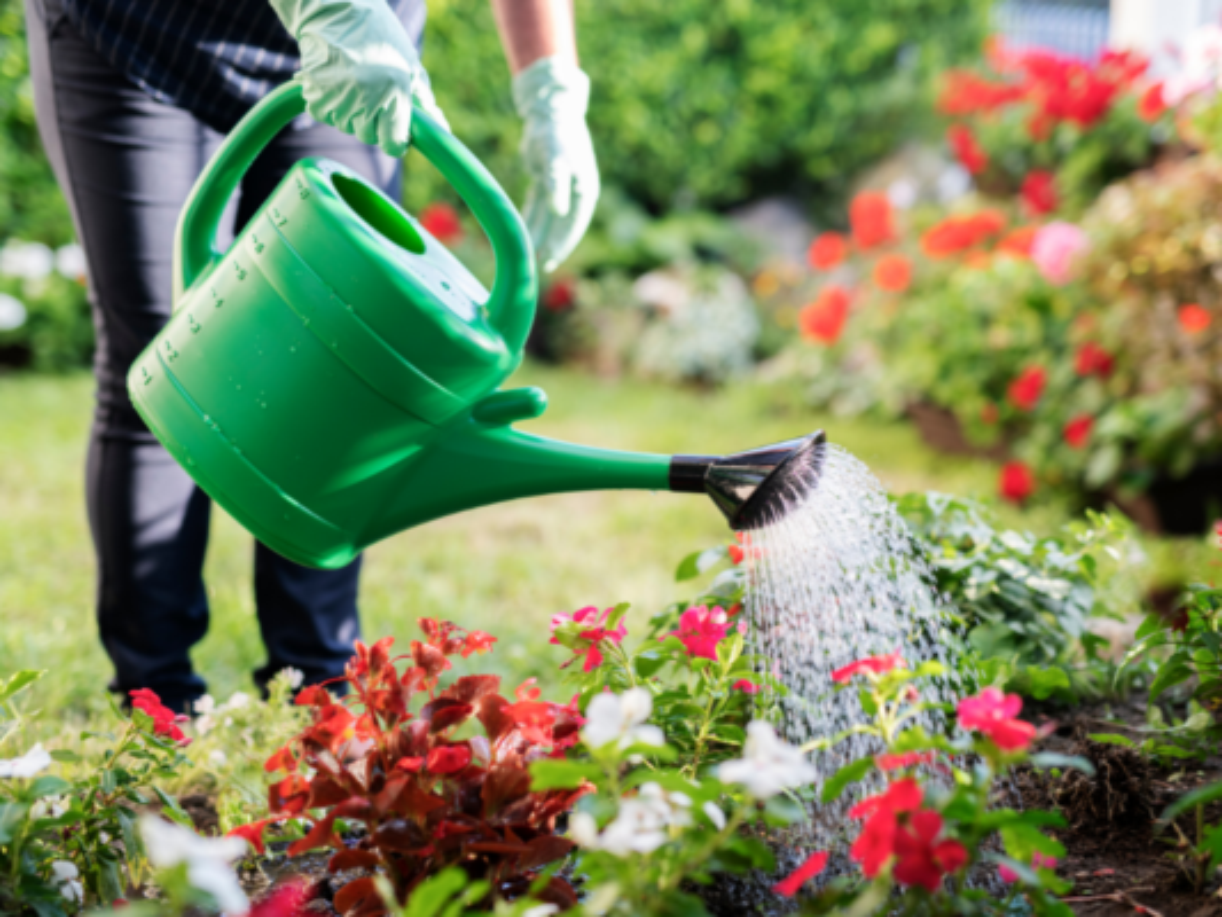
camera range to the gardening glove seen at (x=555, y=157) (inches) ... 63.0
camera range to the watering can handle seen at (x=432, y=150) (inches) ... 49.6
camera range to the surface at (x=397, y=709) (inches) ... 47.6
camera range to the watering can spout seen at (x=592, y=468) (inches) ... 50.6
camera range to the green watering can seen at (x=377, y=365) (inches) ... 48.3
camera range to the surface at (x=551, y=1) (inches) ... 64.4
